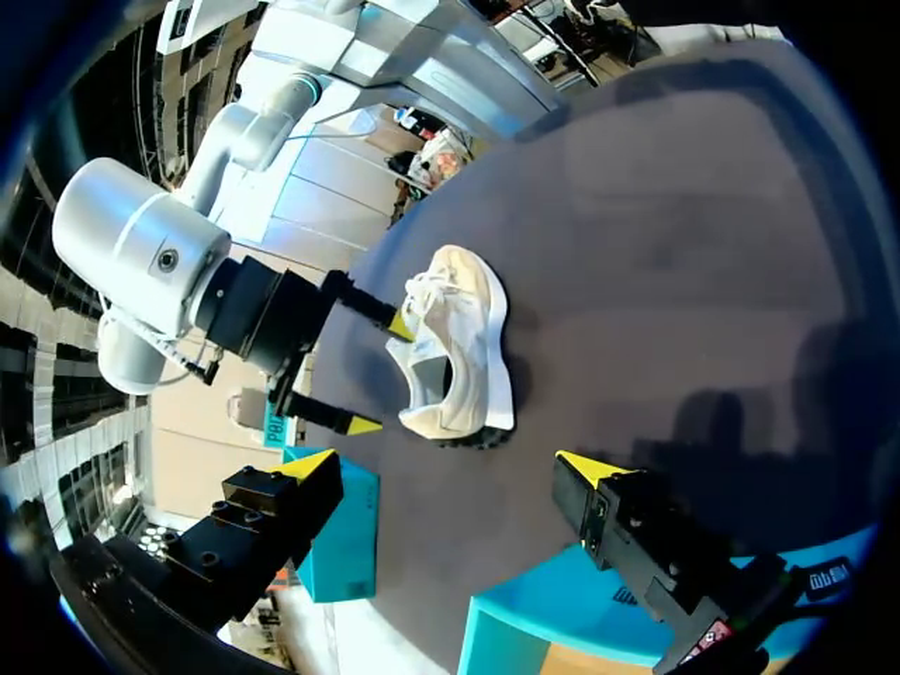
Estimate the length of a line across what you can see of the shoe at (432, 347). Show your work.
True size ≈ 13.6 cm
Opposite edges: (389, 350), (499, 343)
Apparent size = √((499 − 389)² + (350 − 343)²) = 110 px
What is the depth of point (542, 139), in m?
0.39
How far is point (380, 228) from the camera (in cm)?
266.9
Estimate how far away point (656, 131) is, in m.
0.23
